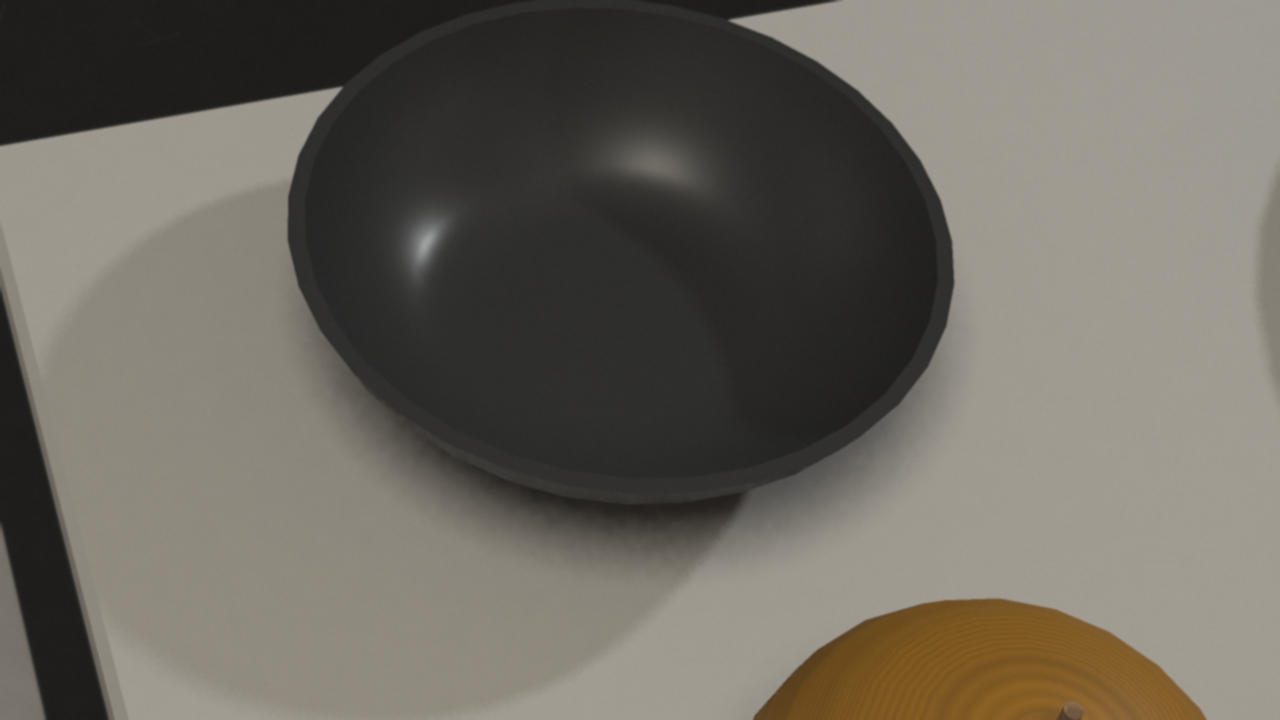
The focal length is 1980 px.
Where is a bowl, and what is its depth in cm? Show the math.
Location: (620, 249)
Opposite edges: (290, 252), (952, 252)
Span in the image = 952 - 290 = 662 px
Actual span: about 11.7 cm
Depth = focal length * actual span / span in the image = 1980 * 11.7 / 662 = 35.0 cm
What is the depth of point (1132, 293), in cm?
39.8
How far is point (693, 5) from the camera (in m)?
0.598
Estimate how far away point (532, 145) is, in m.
0.390
